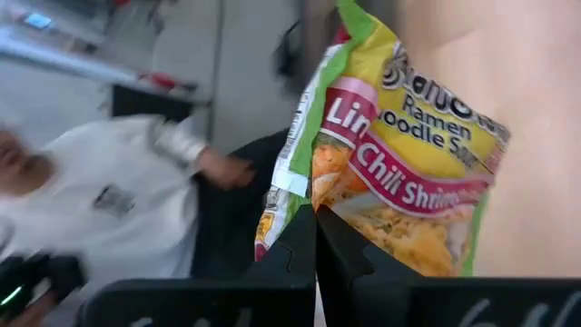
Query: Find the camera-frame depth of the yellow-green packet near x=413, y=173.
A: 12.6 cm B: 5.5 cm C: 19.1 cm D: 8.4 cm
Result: A
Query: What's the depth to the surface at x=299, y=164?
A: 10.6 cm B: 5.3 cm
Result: A
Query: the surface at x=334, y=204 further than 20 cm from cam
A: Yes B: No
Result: B
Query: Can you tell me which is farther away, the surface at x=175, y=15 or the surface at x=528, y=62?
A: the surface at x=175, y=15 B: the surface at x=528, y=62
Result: A
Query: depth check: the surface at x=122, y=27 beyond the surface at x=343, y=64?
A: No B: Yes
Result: B
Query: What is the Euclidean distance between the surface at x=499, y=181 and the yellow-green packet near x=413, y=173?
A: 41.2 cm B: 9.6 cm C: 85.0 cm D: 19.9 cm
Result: D
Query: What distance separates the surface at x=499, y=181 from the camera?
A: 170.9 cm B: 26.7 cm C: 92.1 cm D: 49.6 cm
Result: B
